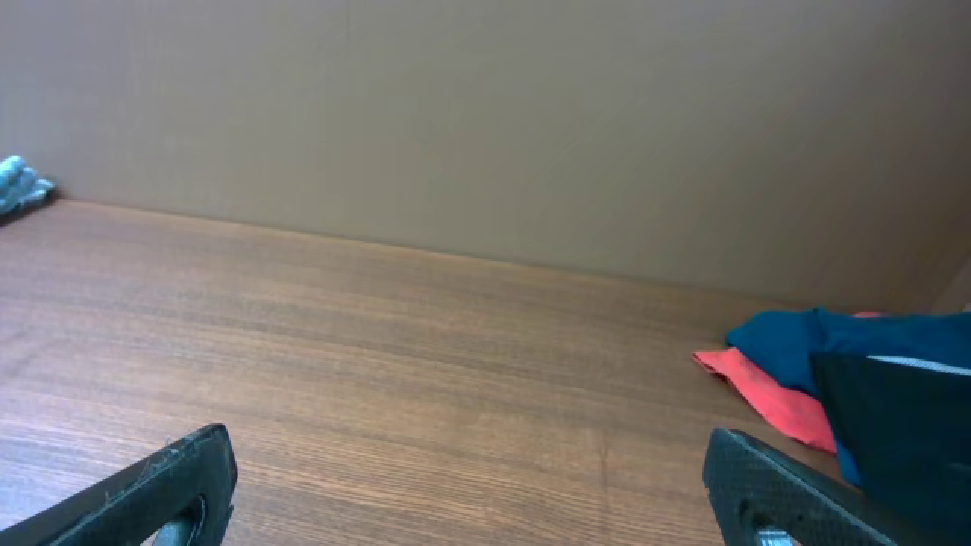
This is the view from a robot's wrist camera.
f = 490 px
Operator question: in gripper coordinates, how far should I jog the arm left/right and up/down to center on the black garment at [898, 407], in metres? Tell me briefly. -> Move 0.30 metres right and 0.16 metres down.
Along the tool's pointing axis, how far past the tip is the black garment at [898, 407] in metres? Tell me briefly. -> That'd be 0.21 metres.
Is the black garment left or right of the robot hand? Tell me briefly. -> From what I can see, right.
